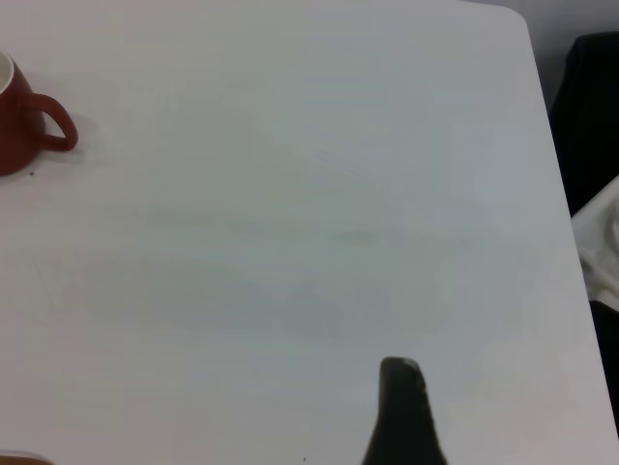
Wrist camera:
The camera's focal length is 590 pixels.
Find the real distance, not the image one, between pixel (614, 185) and the red cup at pixel (24, 122). [cm] About 74.1 centimetres.
How far into the scene is pixel (152, 219), counting from the camera, in cm? About 51.3 centimetres.
In this image, is pixel (614, 185) over 40 centimetres away from the camera? True or false? True.
I'm checking: the red cup at pixel (24, 122) further than 30 centimetres from the camera? True or false? True.
Can you estimate how far pixel (16, 41) is from pixel (582, 46), in cm? About 64.1 centimetres.
which is deeper pixel (582, 46) or pixel (16, 41) Pixel (582, 46).
Kindly provide the distance between pixel (278, 439) and pixel (152, 219). [cm] About 21.4 centimetres.
How far do you reckon pixel (260, 311) is from pixel (572, 298), in cm? About 26.9 centimetres.
